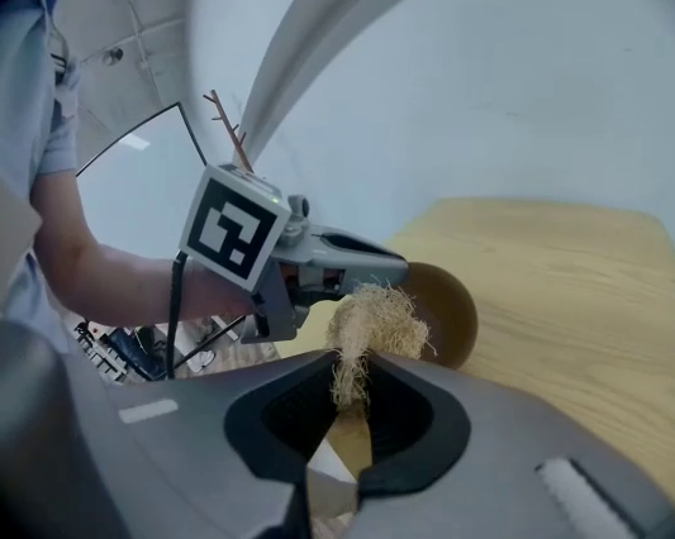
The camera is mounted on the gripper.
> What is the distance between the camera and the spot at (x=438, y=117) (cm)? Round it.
36
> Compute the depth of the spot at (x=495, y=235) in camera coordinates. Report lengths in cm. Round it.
27
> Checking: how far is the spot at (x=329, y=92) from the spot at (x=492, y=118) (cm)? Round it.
56
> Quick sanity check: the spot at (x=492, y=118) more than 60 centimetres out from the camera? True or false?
false
